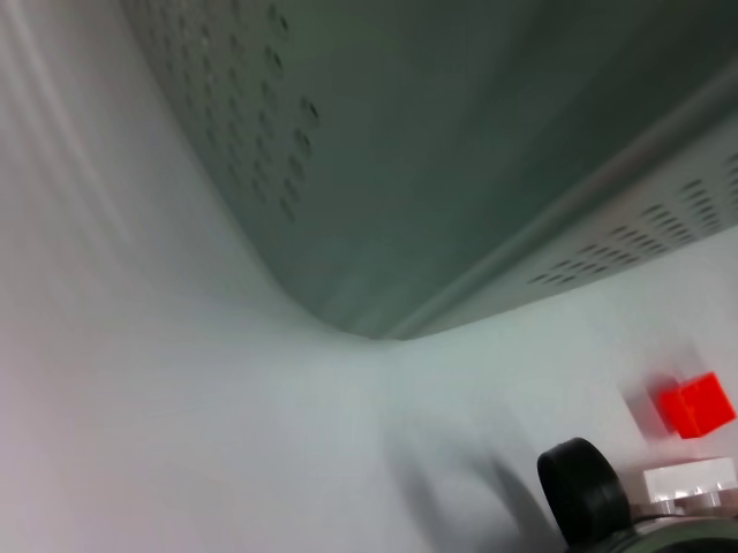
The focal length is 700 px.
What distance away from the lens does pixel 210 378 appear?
197 millimetres

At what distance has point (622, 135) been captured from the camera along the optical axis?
0.084 meters

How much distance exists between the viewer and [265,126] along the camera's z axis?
0.455 ft

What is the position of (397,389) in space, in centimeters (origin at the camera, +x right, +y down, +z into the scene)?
(1.1, 3.2, 20.8)

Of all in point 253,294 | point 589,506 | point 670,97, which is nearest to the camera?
point 670,97

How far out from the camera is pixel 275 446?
0.195 meters

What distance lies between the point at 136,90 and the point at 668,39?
182mm

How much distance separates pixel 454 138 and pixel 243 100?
0.060m

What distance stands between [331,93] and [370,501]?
0.126 metres

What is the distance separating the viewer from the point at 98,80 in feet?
0.710

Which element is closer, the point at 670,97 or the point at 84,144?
the point at 670,97

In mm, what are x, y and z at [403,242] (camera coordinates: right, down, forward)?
(8, -7, 130)

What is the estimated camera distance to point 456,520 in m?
0.200

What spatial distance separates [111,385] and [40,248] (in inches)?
1.72

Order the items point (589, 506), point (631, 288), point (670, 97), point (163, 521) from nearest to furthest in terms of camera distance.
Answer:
point (670, 97) → point (589, 506) → point (163, 521) → point (631, 288)

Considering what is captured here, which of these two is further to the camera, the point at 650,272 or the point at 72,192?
the point at 650,272

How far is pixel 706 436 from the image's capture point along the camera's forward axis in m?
0.227

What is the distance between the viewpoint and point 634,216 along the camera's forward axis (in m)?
0.126

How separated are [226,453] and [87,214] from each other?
79 mm

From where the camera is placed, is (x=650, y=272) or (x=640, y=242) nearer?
(x=640, y=242)

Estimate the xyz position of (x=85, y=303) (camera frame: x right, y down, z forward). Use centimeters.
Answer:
(-7.6, 0.6, 19.5)

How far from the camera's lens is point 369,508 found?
19.6 centimetres

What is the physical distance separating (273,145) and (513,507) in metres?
0.129
